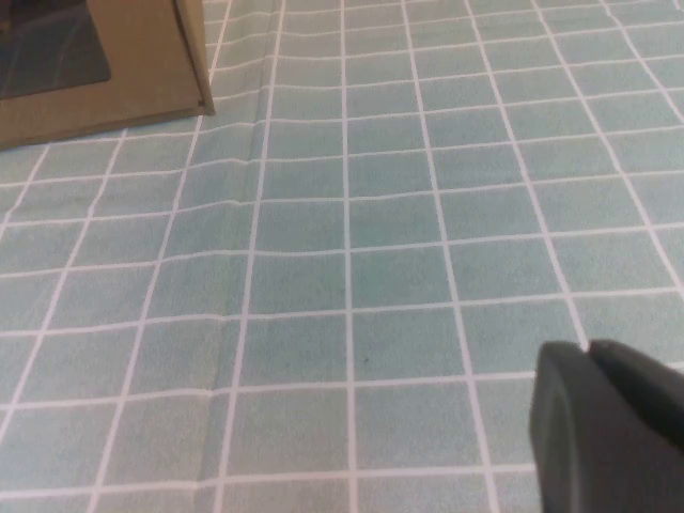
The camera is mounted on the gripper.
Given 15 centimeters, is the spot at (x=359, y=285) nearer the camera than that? nope
